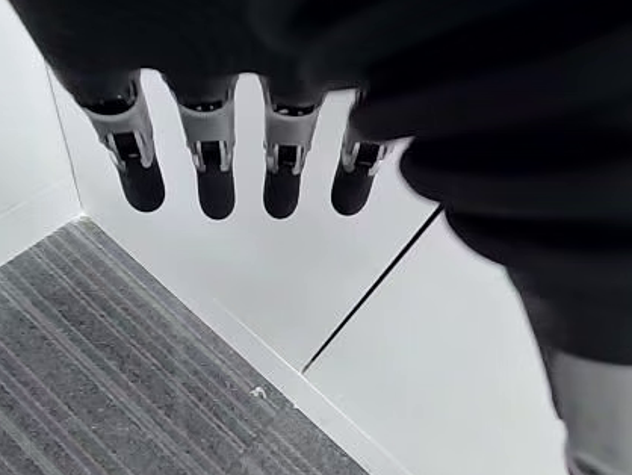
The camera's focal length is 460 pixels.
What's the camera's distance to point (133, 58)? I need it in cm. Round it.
8cm

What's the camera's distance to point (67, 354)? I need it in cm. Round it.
59cm

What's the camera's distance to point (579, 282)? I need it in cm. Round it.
7cm

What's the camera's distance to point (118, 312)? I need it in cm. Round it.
63cm

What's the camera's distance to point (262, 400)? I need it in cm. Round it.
63cm

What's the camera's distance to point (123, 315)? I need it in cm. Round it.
64cm

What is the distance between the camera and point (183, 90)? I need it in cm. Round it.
11cm

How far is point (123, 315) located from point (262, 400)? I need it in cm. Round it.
23cm

